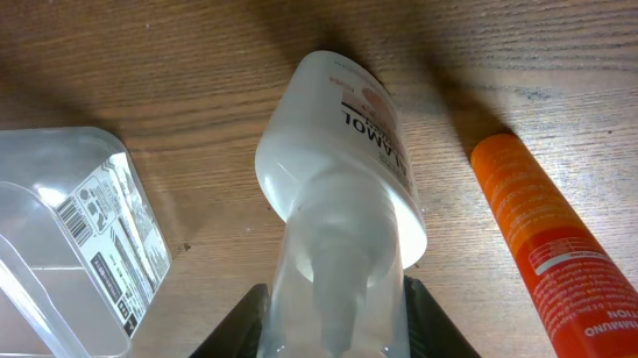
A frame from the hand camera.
Using depth, how far is point (33, 8) from point (491, 348)? (in centimetres)

Around 35.8 cm

For this image, determine the depth of point (33, 8). (in centimetres)

Around 18.2 cm

How far back from the lens is point (77, 286)? (in centimetres)

Around 16.4 cm

how far behind point (103, 281), depth-wise, is point (433, 250)? (in centimetres)

Around 5.7 cm

Point (346, 273) is less than 10 cm from camera, true? Reply YES or NO.

YES

Which one is more in the foreground, point (491, 348) or point (252, 6)?

Point (252, 6)

What's the spatial distance between point (433, 250) and point (252, 6)? (in centimetres)

Around 17.5 cm

